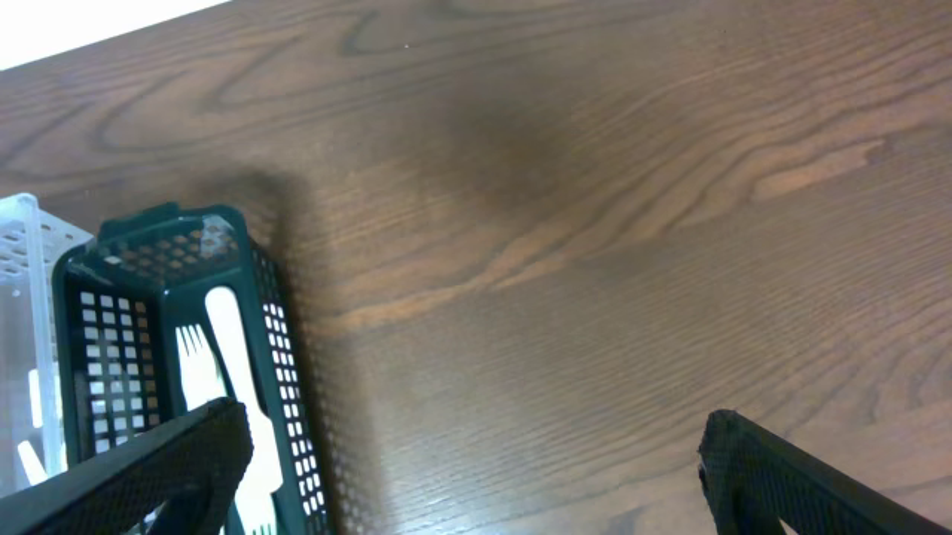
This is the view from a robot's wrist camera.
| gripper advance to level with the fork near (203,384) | 22 cm |
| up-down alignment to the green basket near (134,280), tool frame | 9 cm down |
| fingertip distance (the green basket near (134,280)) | 36 cm |
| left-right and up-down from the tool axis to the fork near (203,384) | 20 cm left; 16 cm down |
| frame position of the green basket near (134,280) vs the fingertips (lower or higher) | higher |
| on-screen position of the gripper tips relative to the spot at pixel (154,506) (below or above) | above |
